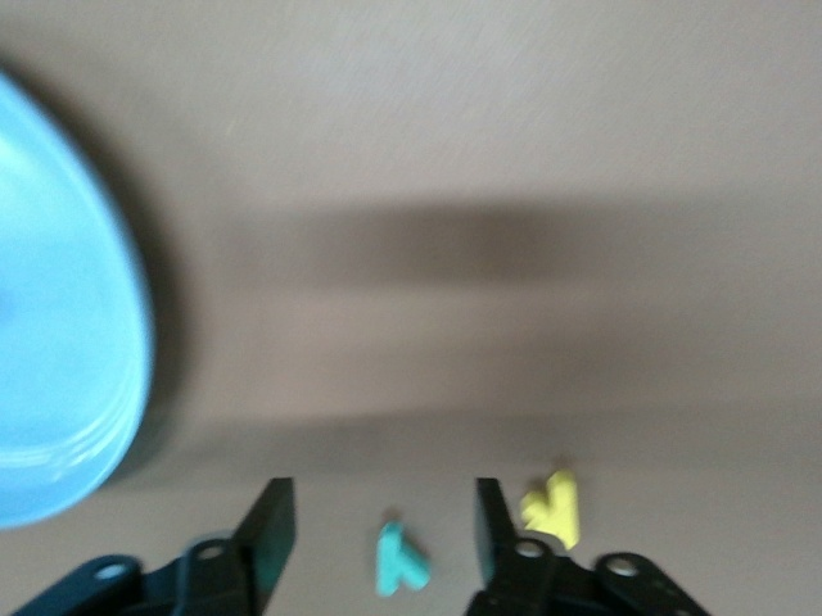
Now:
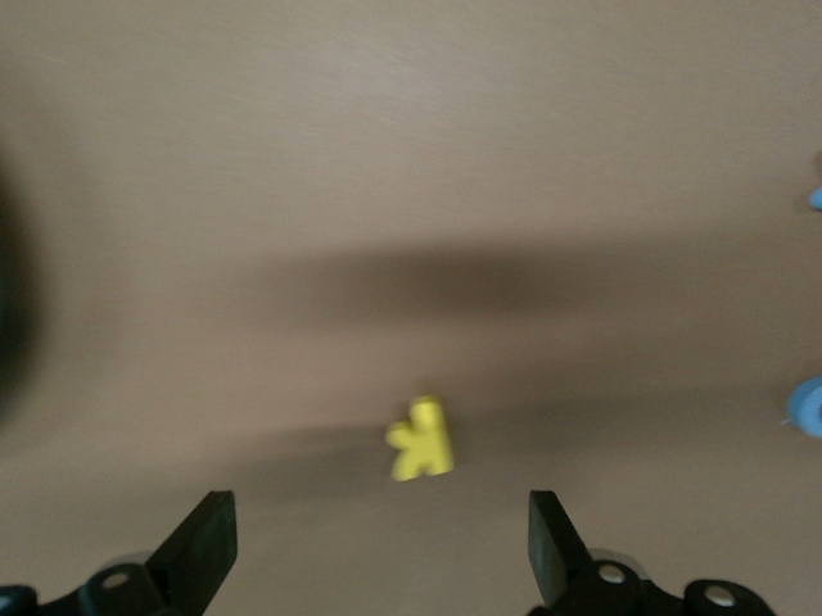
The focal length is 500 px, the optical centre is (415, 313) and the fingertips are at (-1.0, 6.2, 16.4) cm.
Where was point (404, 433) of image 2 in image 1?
[539, 506]
